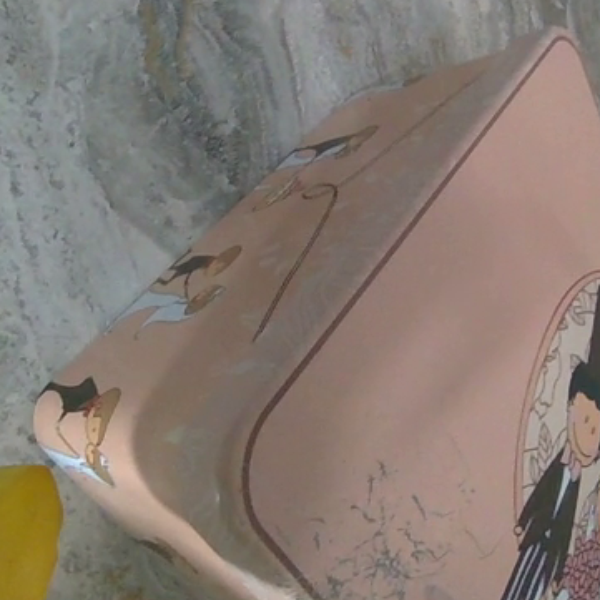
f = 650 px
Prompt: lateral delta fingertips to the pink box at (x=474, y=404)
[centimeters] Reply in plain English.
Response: The lateral move that lines the hand up with the pink box at (x=474, y=404) is 2.8 cm to the right.

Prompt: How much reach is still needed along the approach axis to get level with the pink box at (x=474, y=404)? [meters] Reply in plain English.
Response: The remaining forward travel before the fingers are even with the pink box at (x=474, y=404) is 0.056 m.

